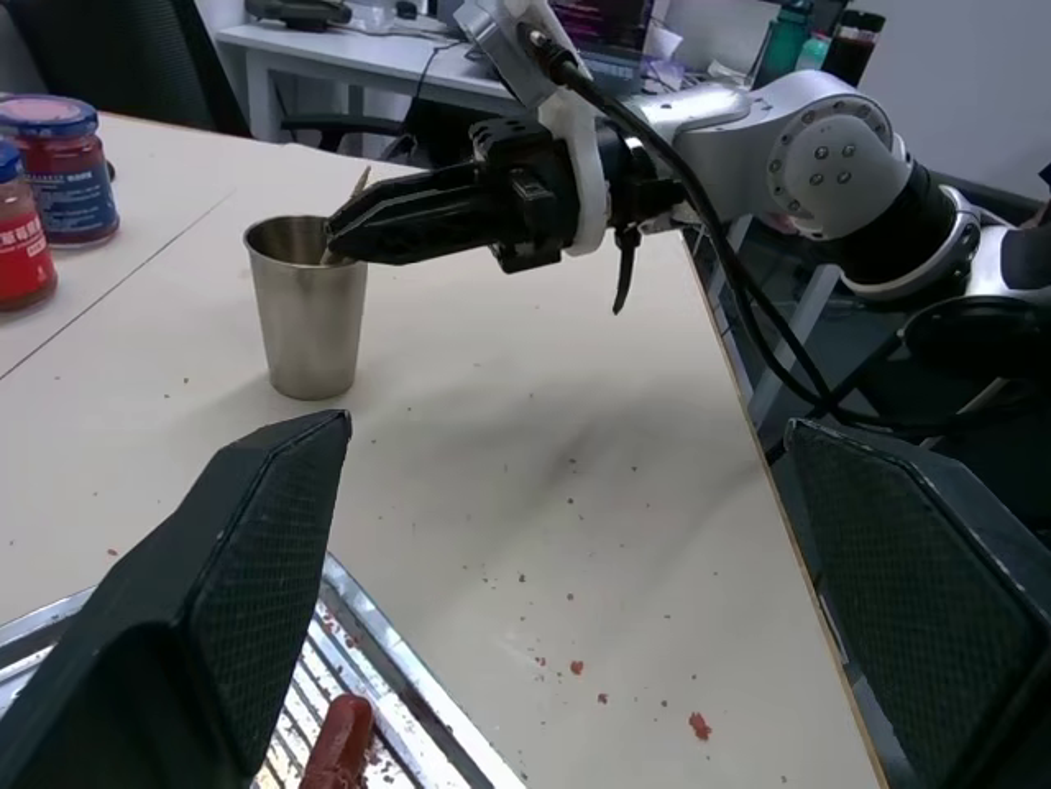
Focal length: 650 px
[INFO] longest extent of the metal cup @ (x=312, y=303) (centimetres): 10
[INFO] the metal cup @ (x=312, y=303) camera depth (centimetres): 32
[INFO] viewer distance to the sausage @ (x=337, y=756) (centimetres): 19
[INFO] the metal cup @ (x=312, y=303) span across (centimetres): 5
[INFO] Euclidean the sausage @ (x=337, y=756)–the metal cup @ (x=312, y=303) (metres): 0.20
